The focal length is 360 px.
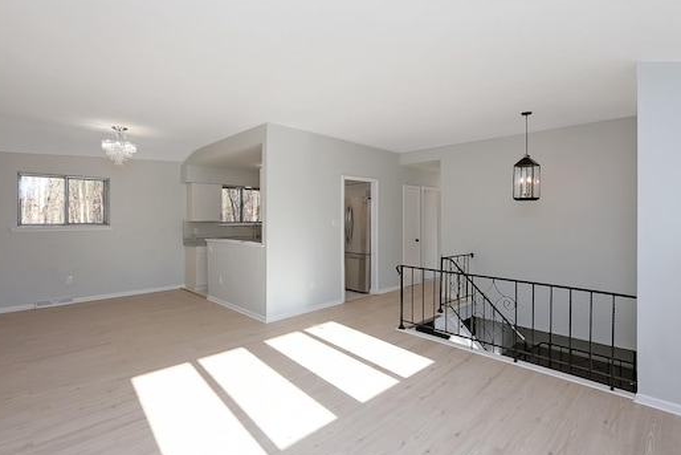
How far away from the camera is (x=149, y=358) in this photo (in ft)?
12.3

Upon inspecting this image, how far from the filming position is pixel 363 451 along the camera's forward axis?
2.23 metres

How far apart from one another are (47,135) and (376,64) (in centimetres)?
513

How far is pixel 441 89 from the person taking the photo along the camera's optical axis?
131 inches

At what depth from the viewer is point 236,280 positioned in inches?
219

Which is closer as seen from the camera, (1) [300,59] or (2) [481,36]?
(2) [481,36]

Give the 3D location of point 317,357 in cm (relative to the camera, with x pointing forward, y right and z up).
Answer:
(367, -21, -127)

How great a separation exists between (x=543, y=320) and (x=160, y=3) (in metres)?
5.48

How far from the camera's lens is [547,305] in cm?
493

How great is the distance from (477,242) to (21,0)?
5.50m

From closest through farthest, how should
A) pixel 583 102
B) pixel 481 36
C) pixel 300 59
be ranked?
1. pixel 481 36
2. pixel 300 59
3. pixel 583 102

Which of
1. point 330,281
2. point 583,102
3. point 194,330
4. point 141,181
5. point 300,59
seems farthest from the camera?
point 141,181

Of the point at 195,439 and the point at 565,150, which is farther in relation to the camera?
the point at 565,150

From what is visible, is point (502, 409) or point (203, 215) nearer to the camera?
point (502, 409)

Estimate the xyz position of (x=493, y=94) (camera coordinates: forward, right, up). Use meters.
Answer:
(3.43, 1.51, 1.30)

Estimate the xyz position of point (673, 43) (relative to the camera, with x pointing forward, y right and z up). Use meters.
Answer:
(2.19, 2.18, 1.20)

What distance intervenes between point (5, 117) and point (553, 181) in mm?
6945

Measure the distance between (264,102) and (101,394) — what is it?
2.96 meters

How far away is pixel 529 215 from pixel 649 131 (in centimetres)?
263

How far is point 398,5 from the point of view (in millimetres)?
1984

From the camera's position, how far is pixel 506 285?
537cm

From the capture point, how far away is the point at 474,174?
5.64 meters

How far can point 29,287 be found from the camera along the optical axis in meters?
5.91
